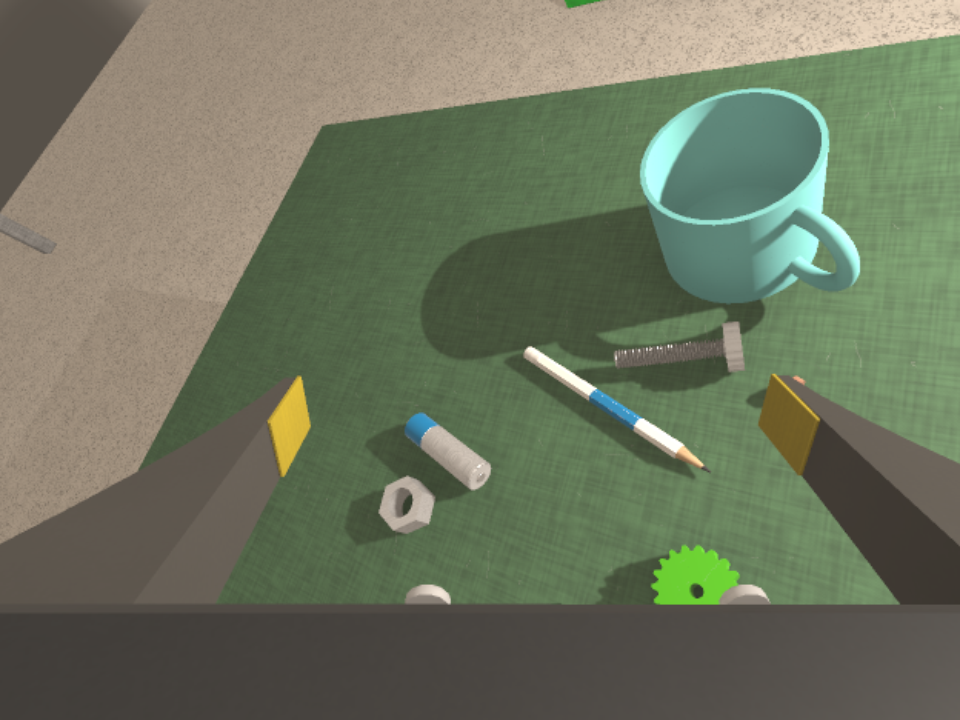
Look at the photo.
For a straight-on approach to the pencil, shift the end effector 6.8cm to the right and 11.3cm down.
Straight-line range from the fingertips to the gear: 19.8cm.
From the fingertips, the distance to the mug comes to 30.7cm.
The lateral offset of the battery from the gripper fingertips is 3.8cm to the left.
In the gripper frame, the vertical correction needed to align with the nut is 19.7cm down.
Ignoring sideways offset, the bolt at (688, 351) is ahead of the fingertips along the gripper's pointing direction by 17.6cm.
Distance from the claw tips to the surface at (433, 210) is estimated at 41.1cm.
